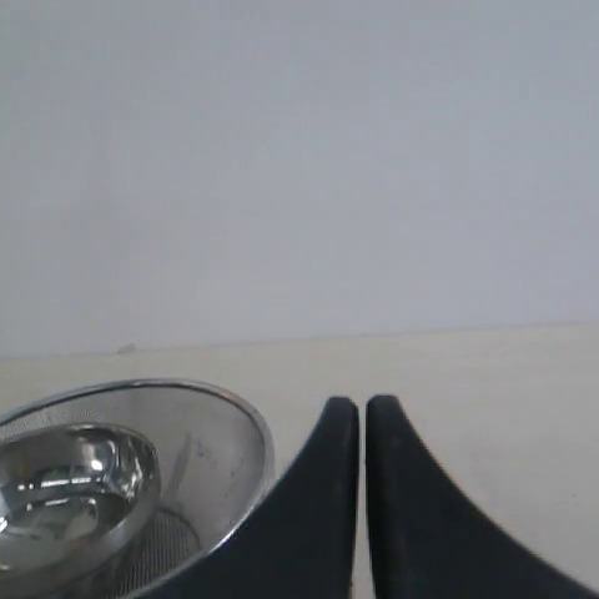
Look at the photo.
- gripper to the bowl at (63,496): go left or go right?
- left
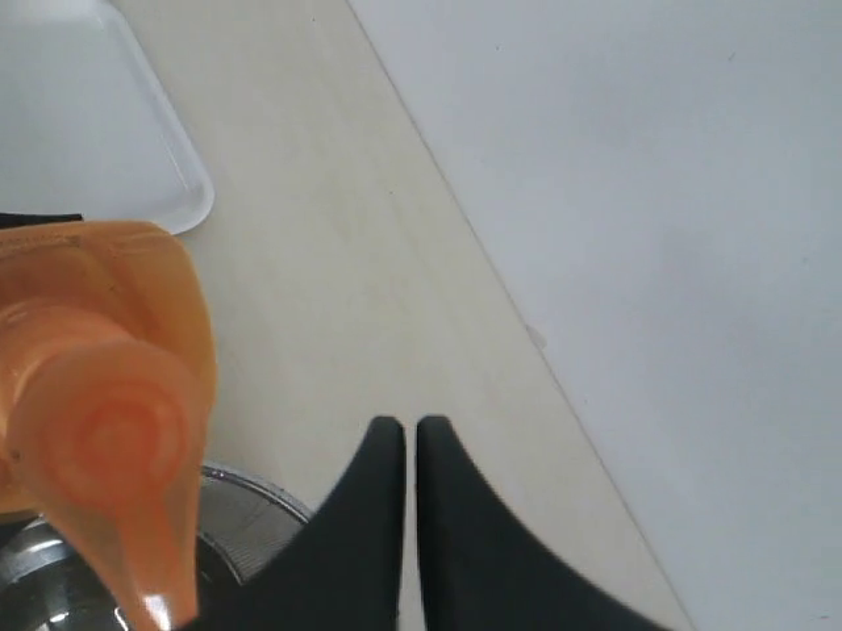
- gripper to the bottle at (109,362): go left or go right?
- left
